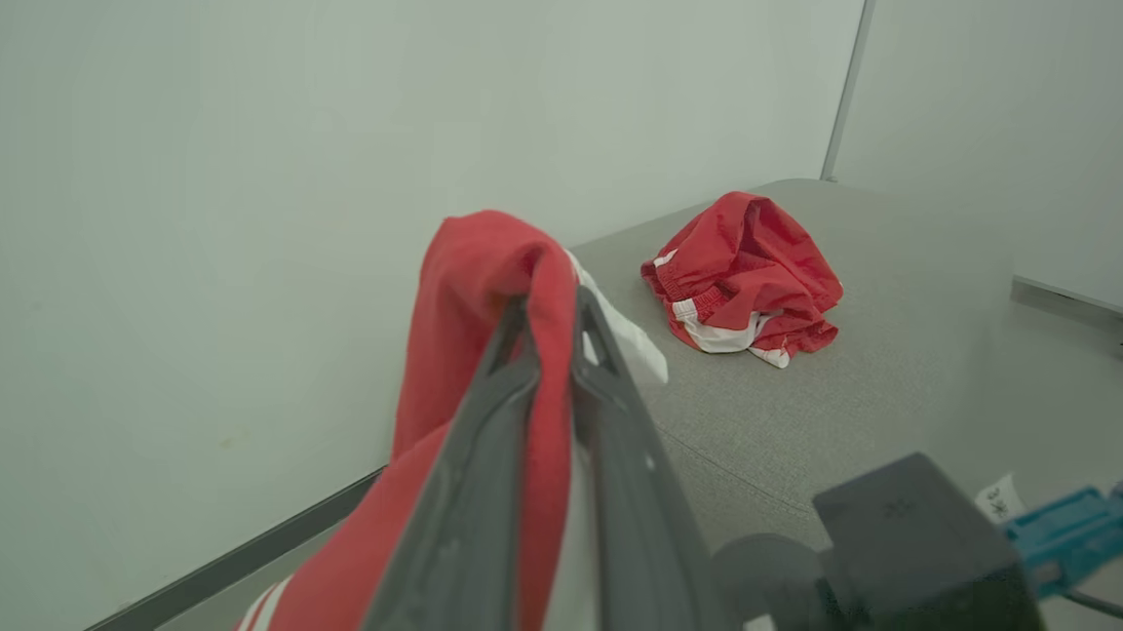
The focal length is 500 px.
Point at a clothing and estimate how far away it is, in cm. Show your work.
Pixel: (744, 283)
Endpoints: (692, 220), (794, 354)
Span in pixels = √((794 − 692)² + (354 − 220)²) = 168 px
True span ≈ 18.0 cm
Distance = focal length × true span / span in pixels = 500 × 18.0 / 168 = 53.6 cm
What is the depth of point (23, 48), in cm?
35.2
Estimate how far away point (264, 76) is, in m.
0.477
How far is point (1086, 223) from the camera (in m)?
1.225
